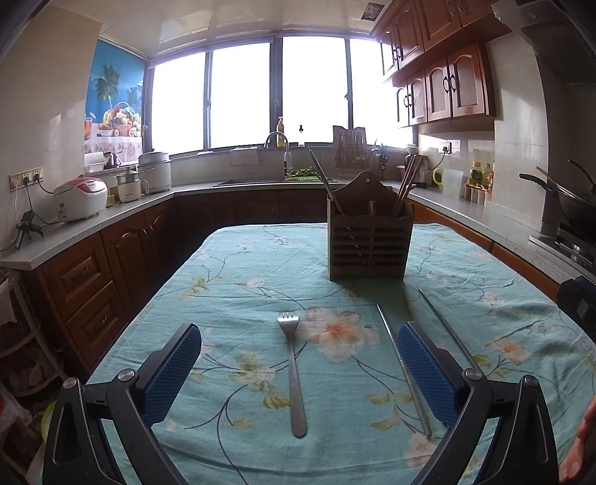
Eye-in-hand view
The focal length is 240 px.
[request] The fork at (294, 372) and the spot at (233, 346): which is further from the camera?
[reply] the spot at (233, 346)
[request] depth from camera for the tablecloth at (238, 276)
[reply] roughly 15.4 inches
[request] Measure the straight-line distance from the tablecloth at (238, 276) to the fork at (294, 372).
[reply] roughly 8.6 inches
[request] Estimate how far the spot at (485, 331) lies from the spot at (128, 310) in the physical scene.
[reply] roughly 44.0 inches
[request] Would you say the spot at (128, 310) lies more than 20 inches from where the camera is? (Y/N)
[reply] Y
